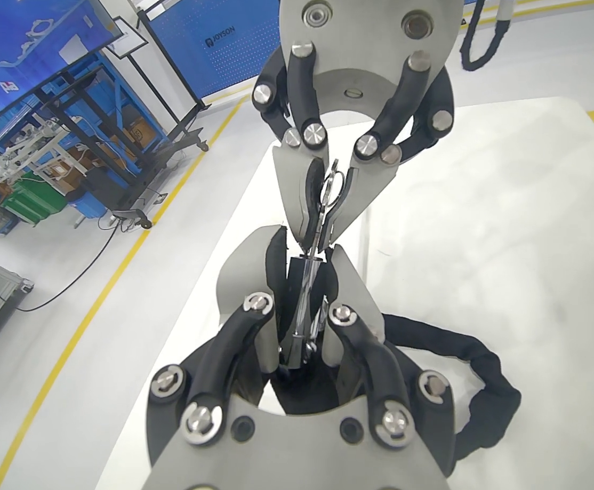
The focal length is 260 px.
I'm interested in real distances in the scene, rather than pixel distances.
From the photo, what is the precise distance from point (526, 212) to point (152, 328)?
1.461 m

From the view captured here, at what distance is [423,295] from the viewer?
11.61 inches

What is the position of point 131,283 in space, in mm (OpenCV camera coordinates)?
(-1017, 239, 1543)

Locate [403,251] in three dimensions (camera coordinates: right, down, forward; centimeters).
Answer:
(14.3, 0.9, 33.8)

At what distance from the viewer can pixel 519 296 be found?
10.11 inches

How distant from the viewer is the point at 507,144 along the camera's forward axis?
1.251 feet

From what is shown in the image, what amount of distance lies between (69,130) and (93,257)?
3.102ft

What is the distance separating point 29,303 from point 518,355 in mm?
2996

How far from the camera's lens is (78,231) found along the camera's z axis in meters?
2.425

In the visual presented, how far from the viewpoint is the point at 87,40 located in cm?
169.7

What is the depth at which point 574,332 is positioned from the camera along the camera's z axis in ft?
0.721

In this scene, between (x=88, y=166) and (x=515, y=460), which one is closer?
(x=515, y=460)

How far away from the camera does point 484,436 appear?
19.8 cm

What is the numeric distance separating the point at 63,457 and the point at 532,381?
1.691 metres

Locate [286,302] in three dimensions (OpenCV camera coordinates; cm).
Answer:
(-0.5, 2.7, 11.9)

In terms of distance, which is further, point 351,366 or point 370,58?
point 370,58

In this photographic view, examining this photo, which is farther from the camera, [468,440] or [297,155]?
[468,440]

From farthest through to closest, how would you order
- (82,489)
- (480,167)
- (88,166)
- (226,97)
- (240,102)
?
1. (226,97)
2. (240,102)
3. (88,166)
4. (82,489)
5. (480,167)

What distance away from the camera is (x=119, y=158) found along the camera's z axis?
7.733 feet

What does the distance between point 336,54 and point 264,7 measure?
303.0 centimetres

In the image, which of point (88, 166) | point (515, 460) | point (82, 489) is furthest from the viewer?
point (88, 166)

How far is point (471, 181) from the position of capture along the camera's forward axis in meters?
0.366
